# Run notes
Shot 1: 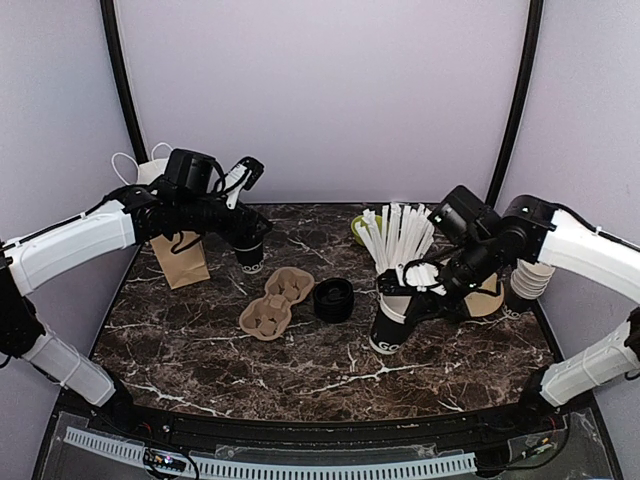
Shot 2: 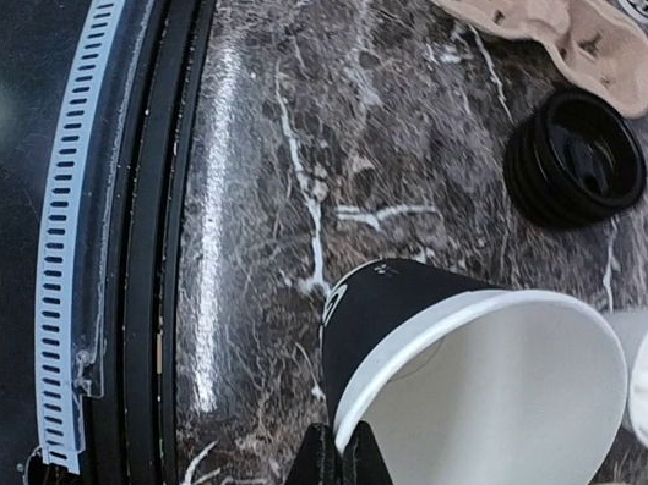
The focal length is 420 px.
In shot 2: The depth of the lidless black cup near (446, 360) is 16.5cm.
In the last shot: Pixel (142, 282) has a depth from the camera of 28.4cm.
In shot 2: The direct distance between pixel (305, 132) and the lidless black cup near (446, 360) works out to 19.3cm.
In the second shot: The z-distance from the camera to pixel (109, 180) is 28.8cm.
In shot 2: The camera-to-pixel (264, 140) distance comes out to 29.4cm.
